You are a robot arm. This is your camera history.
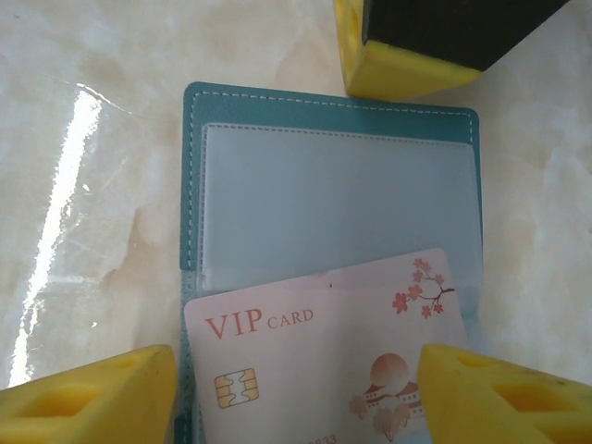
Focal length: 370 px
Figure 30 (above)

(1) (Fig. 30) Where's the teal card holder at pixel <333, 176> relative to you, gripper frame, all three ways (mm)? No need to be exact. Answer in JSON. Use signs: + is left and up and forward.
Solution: {"left_mm": -13, "up_mm": 32, "forward_mm": 56}
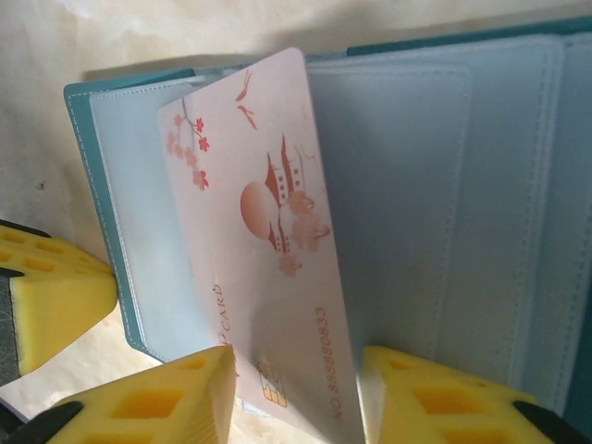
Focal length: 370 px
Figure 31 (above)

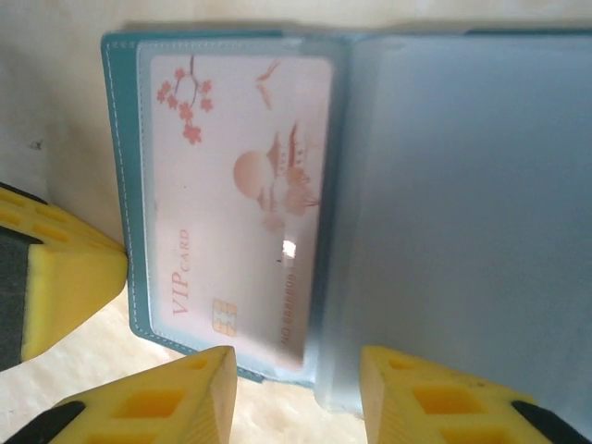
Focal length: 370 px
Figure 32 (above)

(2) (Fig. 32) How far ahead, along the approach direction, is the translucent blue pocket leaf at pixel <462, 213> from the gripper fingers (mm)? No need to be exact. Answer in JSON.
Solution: {"estimate_mm": 7}
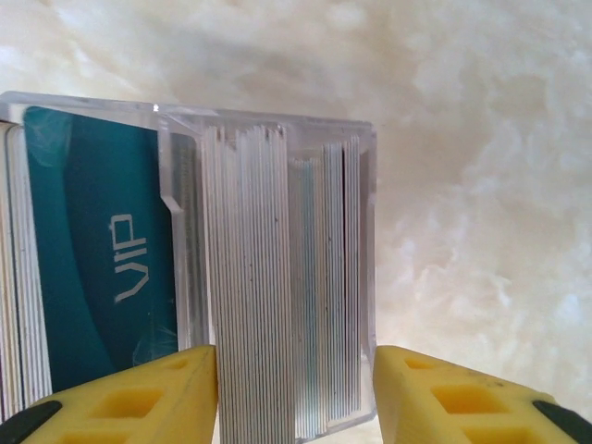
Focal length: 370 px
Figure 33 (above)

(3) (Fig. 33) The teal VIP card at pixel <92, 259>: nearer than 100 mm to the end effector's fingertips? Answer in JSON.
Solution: {"estimate": true}
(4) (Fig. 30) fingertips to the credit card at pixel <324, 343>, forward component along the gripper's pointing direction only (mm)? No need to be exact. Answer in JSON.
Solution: {"estimate_mm": 14}
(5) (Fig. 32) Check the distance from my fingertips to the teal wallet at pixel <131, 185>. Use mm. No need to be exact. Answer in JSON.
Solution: {"estimate_mm": 78}
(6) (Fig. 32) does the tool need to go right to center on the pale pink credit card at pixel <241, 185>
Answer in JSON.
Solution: {"estimate": false}
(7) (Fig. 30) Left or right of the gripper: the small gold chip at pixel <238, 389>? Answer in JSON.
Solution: {"estimate": "left"}
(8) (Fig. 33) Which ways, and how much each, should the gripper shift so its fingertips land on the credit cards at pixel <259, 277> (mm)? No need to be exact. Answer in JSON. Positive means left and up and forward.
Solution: {"left_mm": 10, "up_mm": 19, "forward_mm": 11}
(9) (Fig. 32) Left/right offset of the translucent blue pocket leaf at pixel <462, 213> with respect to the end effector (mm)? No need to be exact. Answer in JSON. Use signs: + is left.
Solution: {"left_mm": -37}
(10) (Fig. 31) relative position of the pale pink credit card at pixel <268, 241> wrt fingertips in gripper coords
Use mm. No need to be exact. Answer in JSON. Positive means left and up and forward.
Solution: {"left_mm": 7, "up_mm": 30, "forward_mm": 11}
